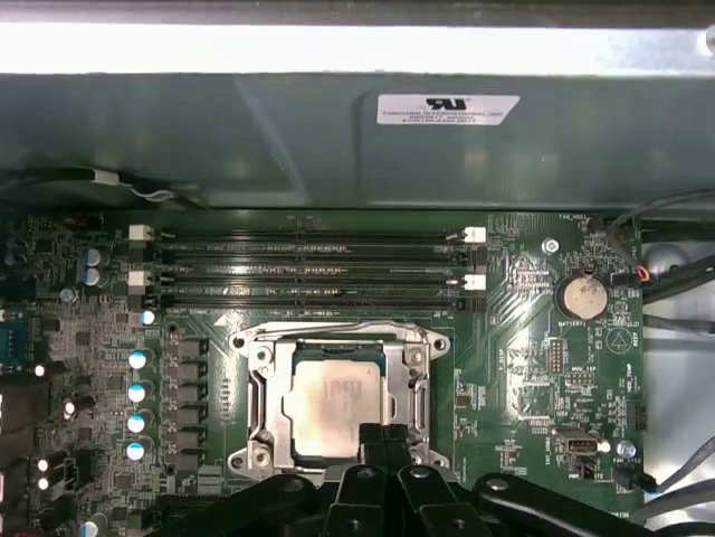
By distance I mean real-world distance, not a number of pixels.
Question: The point at (x=464, y=370) and the point at (x=141, y=125): distance? Tell me briefly.
Answer: Somewhere around 164 mm.

Question: Say the depth of the point at (x=464, y=370). Answer in a sentence.
Answer: That's 207 mm.

Question: Looking at this photo, would you say the point at (x=589, y=373) is nearer to the camera than the point at (x=141, y=125)?
Answer: no

Question: Is it the point at (x=476, y=58) or the point at (x=485, y=304) that's farther from the camera? Tell me briefly.
Answer: The point at (x=485, y=304), by depth.

Question: Tell me the distance from the camera to the point at (x=72, y=324). Tell me briefly.
Answer: Estimated at 209 mm.

Question: How much distance separates the camera from the point at (x=527, y=472)? Tell me briefly.
Answer: Somewhere near 205 mm.

